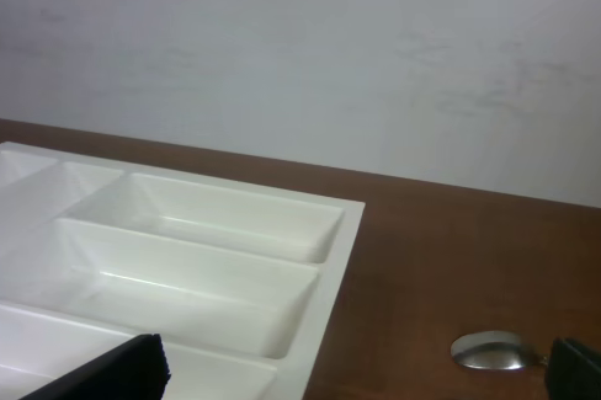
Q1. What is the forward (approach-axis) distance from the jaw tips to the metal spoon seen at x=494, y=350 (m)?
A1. Around 0.179 m.

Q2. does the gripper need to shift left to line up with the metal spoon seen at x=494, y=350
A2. No.

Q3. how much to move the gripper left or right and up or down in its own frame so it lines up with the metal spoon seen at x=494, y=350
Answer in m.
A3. Right by 0.116 m; down by 0.171 m.

